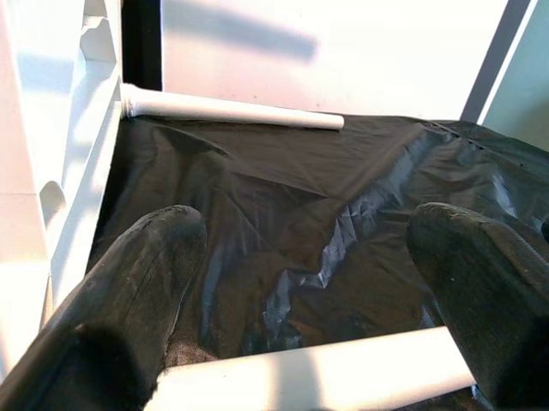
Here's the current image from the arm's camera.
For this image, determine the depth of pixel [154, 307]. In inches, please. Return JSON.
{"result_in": 2.7}
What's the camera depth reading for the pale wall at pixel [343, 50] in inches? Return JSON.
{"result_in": 30.3}
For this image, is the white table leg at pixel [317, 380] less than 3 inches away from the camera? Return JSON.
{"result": false}
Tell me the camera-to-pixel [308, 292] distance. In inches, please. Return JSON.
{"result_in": 9.6}
